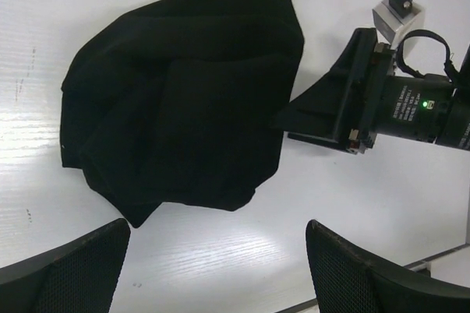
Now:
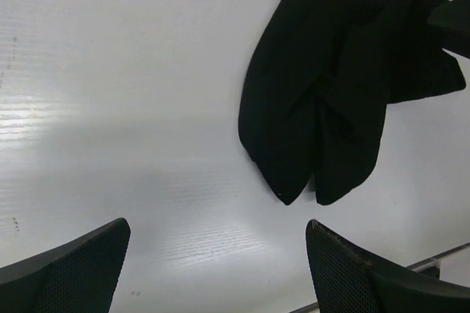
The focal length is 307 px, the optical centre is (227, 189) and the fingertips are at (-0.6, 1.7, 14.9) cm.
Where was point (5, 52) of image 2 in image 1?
[26, 62]
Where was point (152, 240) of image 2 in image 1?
[153, 235]
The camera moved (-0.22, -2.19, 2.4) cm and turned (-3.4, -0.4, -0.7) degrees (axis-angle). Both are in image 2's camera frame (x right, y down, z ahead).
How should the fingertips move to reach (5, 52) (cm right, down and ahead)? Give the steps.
Same point in image 1: (26, 62)
Lens distortion: small
With the camera's turn undone = (26, 62) rotated by (3.4, 0.4, 0.7) degrees = (25, 38)
Shift in x = 25 − 5 = 20 px
Pixels from centre = 25 − 227 = -202 px
Depth = (focal length × move right − pixels from centre × move ahead) ÷ shift = (307 × (-0.22) − (-202) × 2.4) ÷ 20 = (-67.54 − (-484.8)) ÷ 20 = 417.26 ÷ 20 = 20.9 cm
Right of the camera ≈ -15.3 cm
Down from the camera ≈ -9.5 cm
Offset = (right, down, depth) − fingertips = (-15.3, -9.5, 20.9) − (-0.6, 1.7, 14.9) = (-14.7, -11.2, 6.0) cm
Between the fingers? no
